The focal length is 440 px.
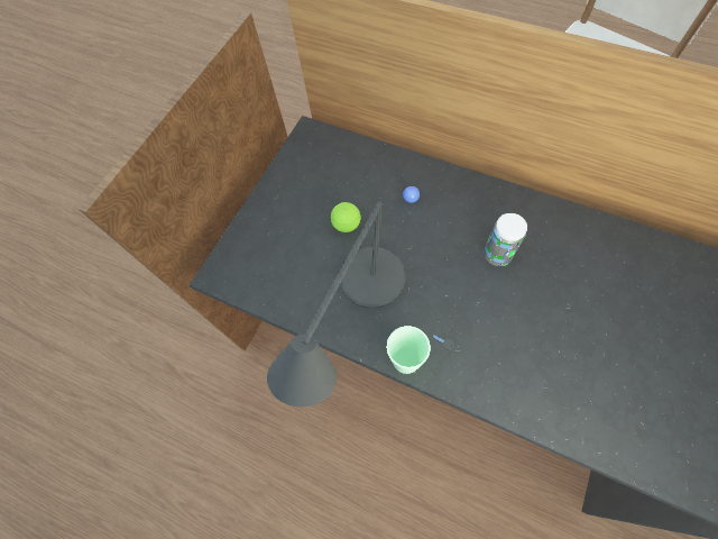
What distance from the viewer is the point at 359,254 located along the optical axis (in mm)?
1084

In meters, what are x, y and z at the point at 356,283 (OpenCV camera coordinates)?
(-0.007, 0.034, 1.051)

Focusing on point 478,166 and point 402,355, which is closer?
point 402,355

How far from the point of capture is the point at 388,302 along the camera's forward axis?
3.378 feet

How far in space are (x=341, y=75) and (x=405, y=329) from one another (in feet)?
2.383

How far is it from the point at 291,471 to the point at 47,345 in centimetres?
118.1

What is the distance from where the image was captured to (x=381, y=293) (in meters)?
1.036

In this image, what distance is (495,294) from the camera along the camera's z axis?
103.7 centimetres

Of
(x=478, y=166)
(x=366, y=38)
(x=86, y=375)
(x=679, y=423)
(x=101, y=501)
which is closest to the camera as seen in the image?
(x=679, y=423)

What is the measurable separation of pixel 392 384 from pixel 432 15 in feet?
4.109

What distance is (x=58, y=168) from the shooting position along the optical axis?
2268 millimetres

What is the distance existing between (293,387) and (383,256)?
1.517ft

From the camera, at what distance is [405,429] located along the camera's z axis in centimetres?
162.6

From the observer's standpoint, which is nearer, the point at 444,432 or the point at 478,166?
the point at 478,166

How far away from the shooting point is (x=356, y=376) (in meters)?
1.720

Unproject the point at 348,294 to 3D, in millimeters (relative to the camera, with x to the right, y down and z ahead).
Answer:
(-25, 60, 1041)

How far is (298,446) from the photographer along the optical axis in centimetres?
162.3
